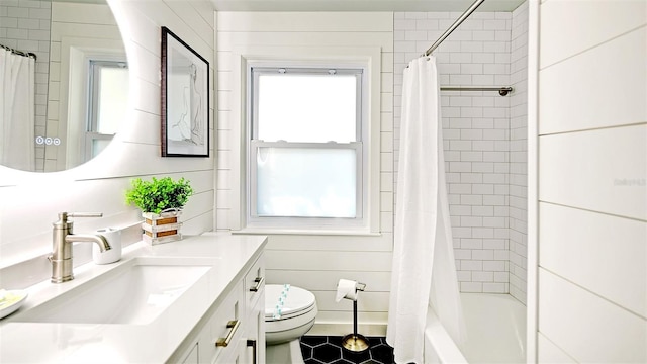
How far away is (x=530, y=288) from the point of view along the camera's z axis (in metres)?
0.90

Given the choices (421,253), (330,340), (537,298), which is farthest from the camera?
(330,340)

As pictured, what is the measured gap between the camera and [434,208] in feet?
6.66

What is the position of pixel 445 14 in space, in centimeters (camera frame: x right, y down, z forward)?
(88, -121, 260)

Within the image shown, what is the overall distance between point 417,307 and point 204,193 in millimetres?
1550

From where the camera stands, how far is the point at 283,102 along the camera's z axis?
108 inches

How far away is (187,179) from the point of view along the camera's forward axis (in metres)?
2.17

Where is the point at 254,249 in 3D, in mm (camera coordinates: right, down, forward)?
(-288, 280, 1497)

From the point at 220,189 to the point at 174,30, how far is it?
1.11m

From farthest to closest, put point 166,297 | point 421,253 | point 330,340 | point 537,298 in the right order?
point 330,340, point 421,253, point 166,297, point 537,298

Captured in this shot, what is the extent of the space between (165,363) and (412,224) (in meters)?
1.69

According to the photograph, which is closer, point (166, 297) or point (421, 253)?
point (166, 297)

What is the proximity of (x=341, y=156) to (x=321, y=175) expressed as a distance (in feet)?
0.68

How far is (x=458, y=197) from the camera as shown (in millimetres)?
2654

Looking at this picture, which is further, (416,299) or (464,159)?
(464,159)

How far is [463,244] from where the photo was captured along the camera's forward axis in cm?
266

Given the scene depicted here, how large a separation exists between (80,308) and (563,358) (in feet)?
4.01

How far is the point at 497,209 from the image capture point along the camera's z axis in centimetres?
263

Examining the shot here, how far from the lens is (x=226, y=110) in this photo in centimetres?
262

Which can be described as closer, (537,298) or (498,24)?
(537,298)

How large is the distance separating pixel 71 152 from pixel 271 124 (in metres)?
1.65

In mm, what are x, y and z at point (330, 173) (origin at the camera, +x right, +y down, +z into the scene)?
(51, -66, 2766)

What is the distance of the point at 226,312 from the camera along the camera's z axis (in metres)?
1.11
